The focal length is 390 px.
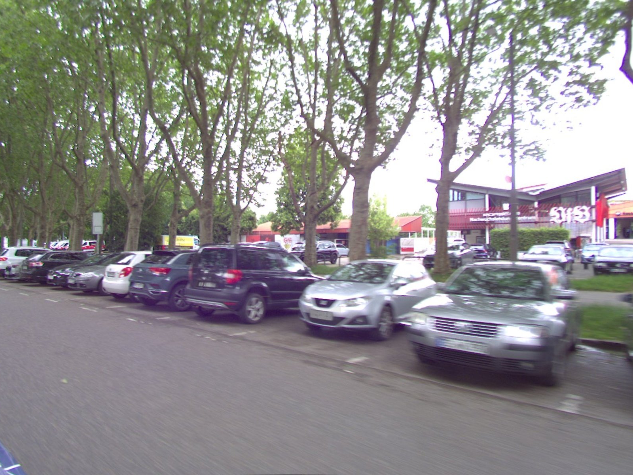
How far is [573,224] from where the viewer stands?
36166 mm

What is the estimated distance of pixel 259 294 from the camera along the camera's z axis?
8.64 meters

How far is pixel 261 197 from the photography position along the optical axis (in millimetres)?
33916

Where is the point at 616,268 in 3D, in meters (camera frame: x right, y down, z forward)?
(11.94, 1.19, 16.54)

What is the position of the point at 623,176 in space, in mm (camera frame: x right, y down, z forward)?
(25611, -4999, 34740)

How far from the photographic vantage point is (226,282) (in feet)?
26.5

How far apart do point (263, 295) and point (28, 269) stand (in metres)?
12.7

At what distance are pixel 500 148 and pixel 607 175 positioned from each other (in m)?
18.6

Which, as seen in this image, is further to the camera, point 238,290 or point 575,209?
point 575,209

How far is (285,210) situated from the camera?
47.0 meters

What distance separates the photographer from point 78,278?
1246 cm

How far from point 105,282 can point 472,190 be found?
116 ft

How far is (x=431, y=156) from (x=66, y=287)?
21047mm

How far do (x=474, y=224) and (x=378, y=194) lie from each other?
10036 mm

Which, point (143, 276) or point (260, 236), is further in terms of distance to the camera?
point (260, 236)

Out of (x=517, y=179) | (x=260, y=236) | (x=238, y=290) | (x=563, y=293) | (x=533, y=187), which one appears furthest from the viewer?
(x=260, y=236)

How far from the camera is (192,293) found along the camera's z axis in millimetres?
8182

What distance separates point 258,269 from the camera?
846cm

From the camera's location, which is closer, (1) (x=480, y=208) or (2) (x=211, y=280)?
(2) (x=211, y=280)

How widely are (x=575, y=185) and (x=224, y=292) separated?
35624 mm

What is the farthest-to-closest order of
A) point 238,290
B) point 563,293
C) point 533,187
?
point 533,187 > point 238,290 > point 563,293

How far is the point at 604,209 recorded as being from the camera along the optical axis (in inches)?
1484

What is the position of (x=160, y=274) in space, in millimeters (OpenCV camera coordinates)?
(-3778, 874, 9329)
